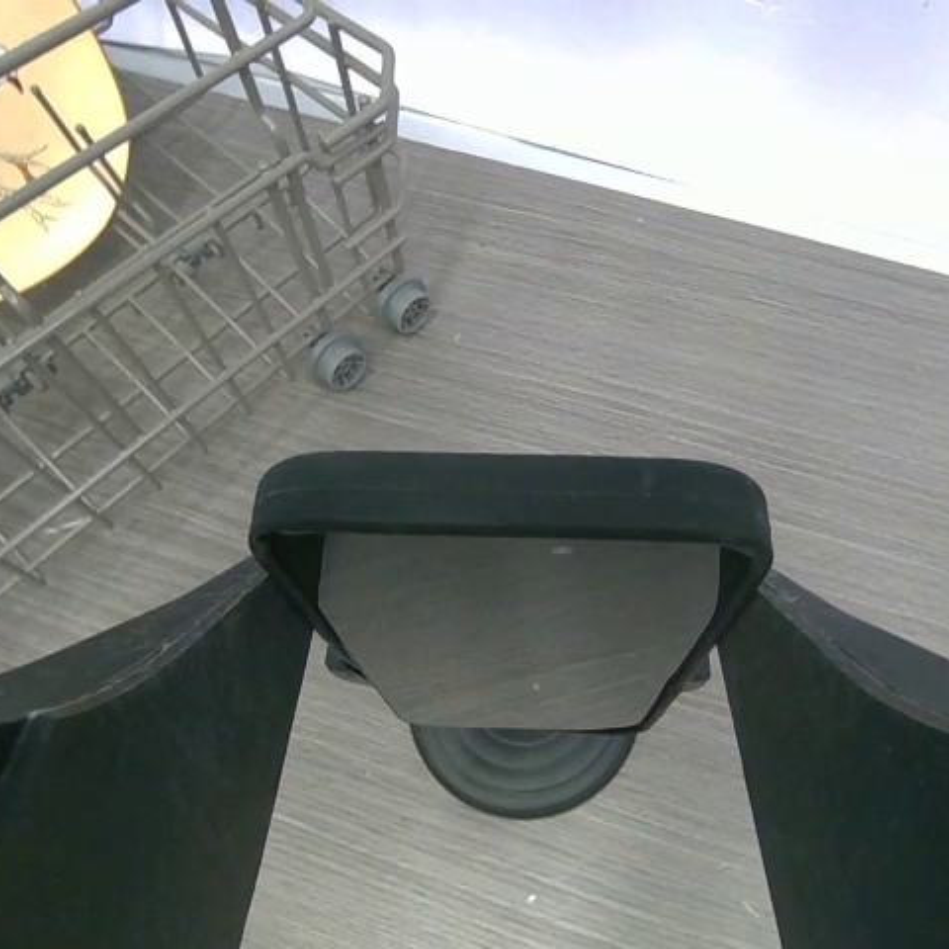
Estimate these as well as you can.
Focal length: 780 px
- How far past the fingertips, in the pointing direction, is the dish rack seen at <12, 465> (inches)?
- Looks like 7.6 in.
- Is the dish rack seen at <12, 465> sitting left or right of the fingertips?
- Should be left.
